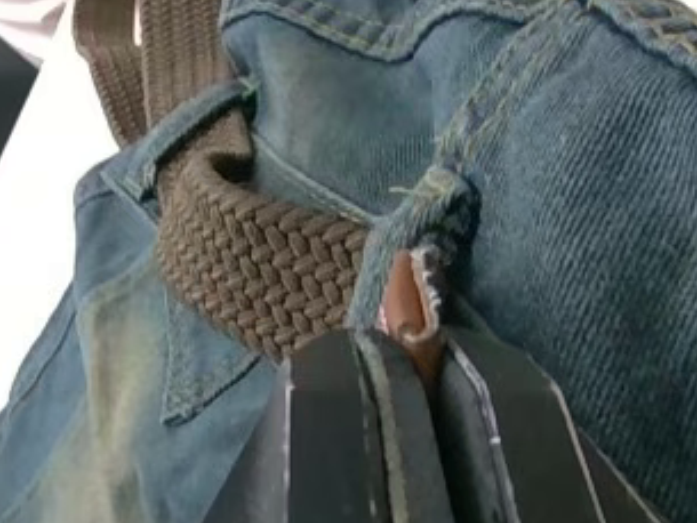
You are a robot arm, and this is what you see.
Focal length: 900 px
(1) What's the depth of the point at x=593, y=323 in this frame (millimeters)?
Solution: 100 millimeters
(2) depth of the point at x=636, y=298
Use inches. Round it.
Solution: 4 inches
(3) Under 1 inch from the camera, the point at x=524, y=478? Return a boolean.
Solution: false
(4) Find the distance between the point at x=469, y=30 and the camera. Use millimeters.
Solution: 172 millimeters
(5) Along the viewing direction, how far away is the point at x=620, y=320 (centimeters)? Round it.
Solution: 10 centimeters
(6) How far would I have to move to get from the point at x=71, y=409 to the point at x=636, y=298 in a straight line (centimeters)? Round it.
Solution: 31 centimeters
